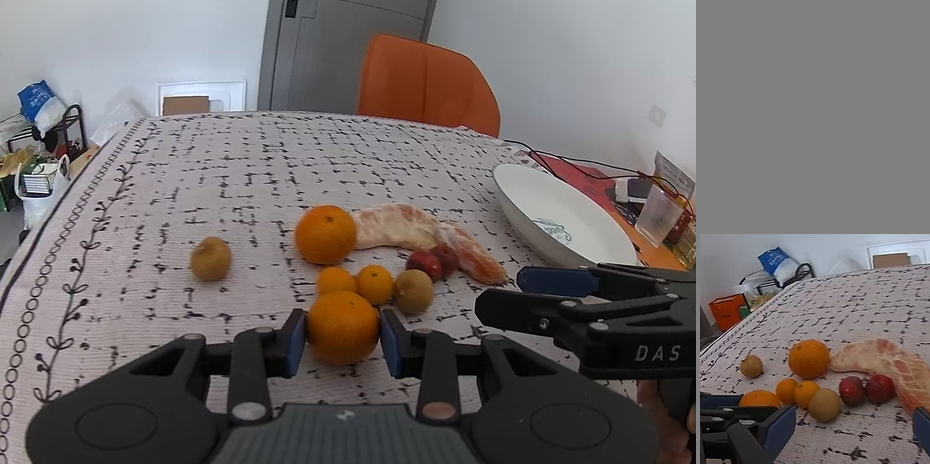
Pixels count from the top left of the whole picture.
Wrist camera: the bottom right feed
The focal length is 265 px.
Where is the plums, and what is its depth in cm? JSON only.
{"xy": [866, 389], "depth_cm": 21.5}
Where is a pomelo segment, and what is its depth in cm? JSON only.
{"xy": [899, 366], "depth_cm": 21.1}
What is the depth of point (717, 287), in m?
2.394
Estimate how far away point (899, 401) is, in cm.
21.4
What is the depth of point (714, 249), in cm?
214.5
